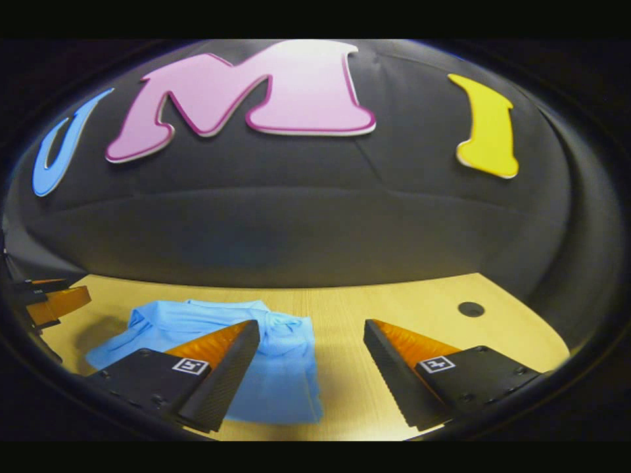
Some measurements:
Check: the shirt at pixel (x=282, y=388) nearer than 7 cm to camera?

no

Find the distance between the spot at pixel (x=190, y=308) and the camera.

28.5 cm

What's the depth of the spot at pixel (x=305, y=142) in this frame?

22.0 cm

